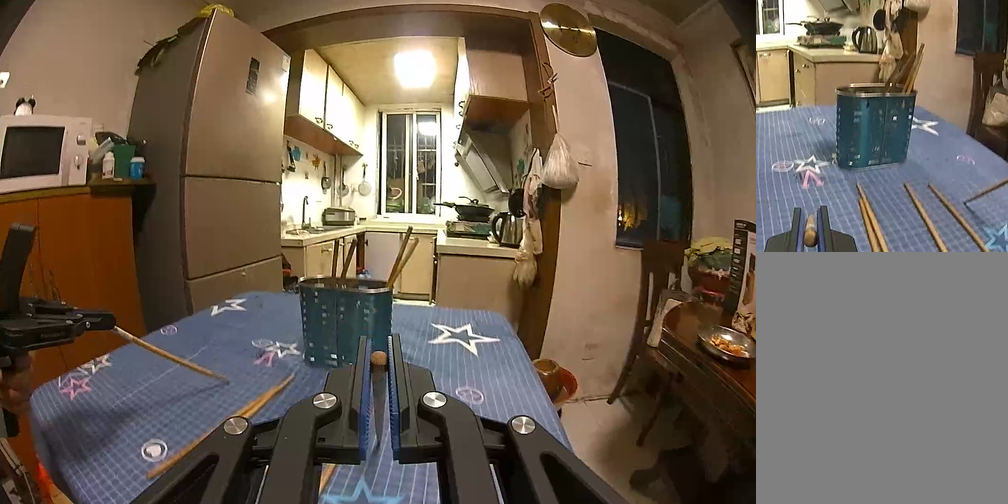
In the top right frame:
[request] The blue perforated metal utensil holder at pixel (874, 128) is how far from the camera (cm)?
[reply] 42.4
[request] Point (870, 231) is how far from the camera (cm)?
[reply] 29.6
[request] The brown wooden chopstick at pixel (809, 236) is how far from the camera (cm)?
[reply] 9.8
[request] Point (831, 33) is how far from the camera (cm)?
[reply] 208.5
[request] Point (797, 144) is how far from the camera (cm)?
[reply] 50.1
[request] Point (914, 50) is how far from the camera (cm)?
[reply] 147.6
